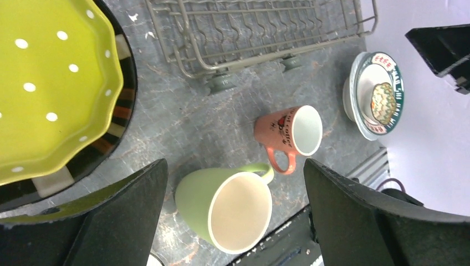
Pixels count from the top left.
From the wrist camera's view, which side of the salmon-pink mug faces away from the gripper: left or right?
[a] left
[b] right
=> [b] right
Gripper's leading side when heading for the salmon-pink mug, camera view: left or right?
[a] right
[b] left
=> [a] right
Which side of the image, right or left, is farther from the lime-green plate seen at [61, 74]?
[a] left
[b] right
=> [b] right
